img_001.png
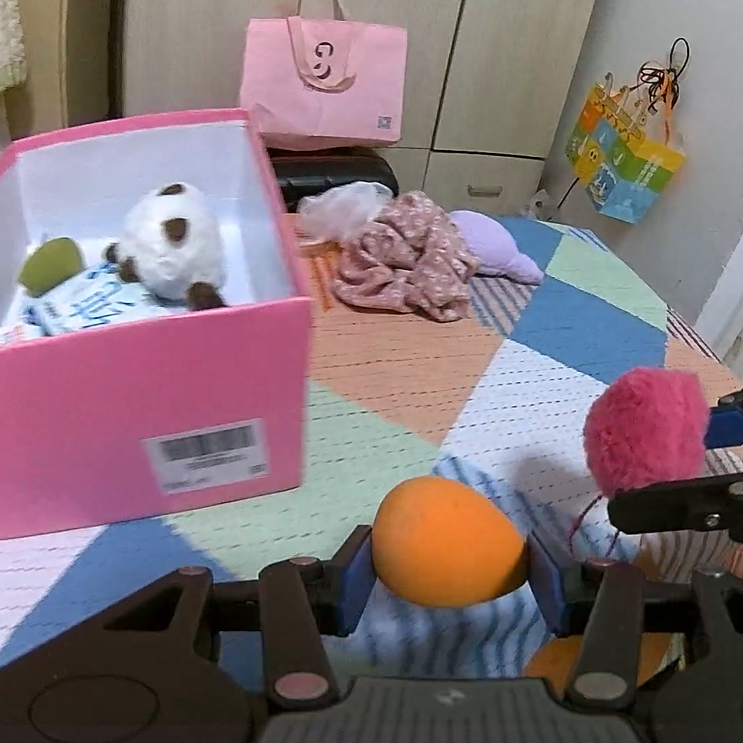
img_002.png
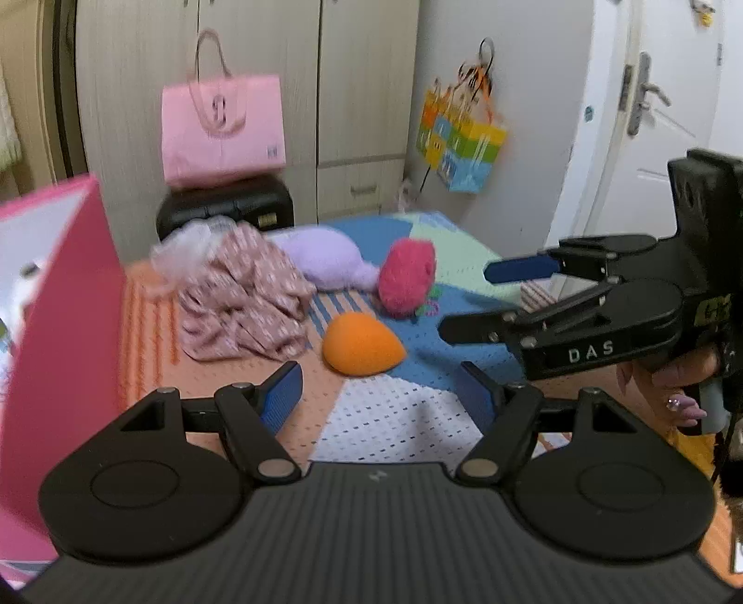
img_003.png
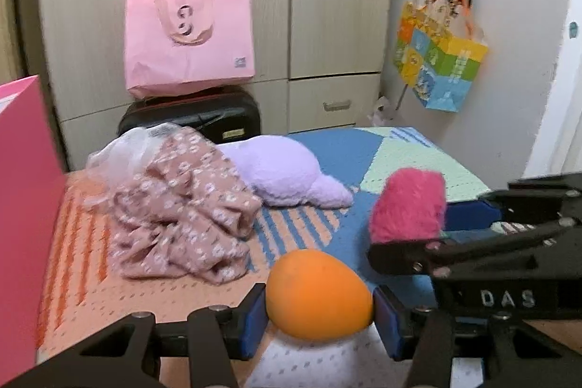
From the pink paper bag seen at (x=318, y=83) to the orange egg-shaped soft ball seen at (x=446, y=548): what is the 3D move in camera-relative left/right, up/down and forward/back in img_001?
Right: 241 millimeters / down: 664 millimeters / back: 639 millimeters.
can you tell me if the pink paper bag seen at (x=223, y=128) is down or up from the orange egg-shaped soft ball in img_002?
Up.
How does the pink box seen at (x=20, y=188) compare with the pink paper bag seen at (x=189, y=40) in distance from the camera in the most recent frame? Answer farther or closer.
Closer.
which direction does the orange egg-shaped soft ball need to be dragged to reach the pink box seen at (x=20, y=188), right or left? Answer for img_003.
Left.
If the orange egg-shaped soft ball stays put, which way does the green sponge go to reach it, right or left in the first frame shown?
Right.
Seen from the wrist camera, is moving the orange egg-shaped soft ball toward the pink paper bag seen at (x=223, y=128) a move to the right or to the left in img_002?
Left.
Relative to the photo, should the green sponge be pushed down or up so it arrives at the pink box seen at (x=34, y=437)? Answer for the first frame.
Down.
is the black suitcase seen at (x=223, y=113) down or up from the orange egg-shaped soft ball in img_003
Up.
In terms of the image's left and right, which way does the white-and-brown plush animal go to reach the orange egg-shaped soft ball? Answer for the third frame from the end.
Right.
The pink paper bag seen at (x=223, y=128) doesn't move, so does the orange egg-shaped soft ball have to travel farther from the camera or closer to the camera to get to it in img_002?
Farther.
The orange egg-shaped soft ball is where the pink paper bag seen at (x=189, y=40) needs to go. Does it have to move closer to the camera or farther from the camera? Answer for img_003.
Closer.
